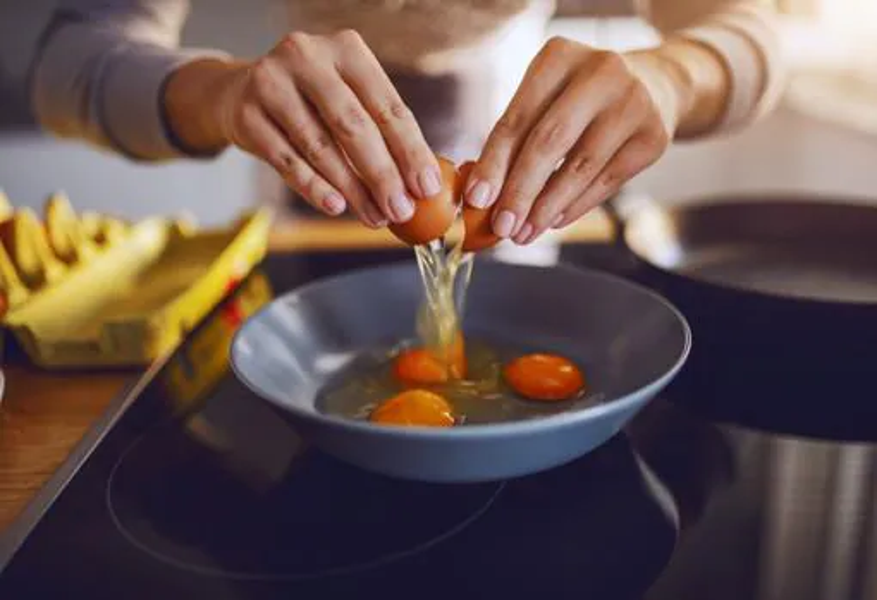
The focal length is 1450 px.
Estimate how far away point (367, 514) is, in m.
0.771
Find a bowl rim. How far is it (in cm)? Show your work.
Location: (473, 428)
Edge pixels: (236, 373), (686, 360)
Apparent size = √((686 - 236)² + (373 - 360)²) = 450 px
Actual size ≈ 22.5 cm
Distance from the camera = focal length · actual size / apparent size = 1450 · 22.5 / 450 = 72.5 cm
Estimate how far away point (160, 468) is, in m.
0.817
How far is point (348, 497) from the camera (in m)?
0.787
